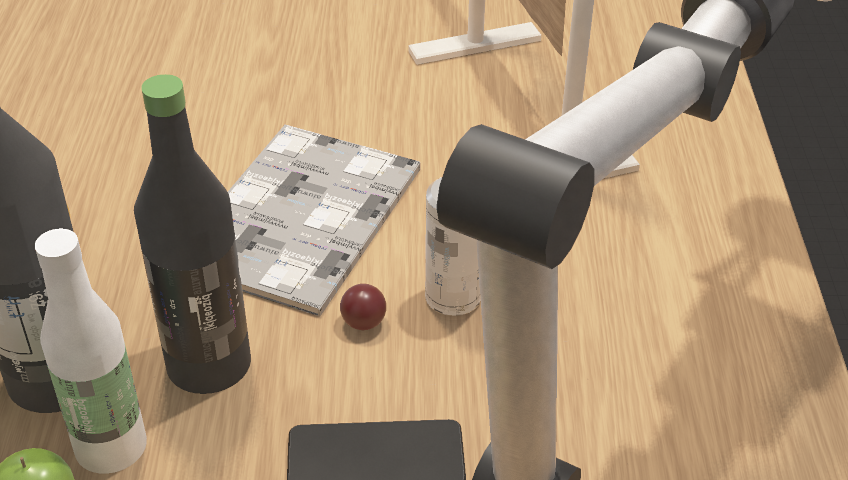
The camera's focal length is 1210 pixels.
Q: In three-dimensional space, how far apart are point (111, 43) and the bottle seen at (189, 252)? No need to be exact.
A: Somewhere around 0.61 metres.
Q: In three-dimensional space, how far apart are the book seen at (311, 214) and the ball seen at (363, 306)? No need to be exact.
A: Somewhere around 0.17 metres.
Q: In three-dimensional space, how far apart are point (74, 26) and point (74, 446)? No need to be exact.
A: Somewhere around 0.68 metres.
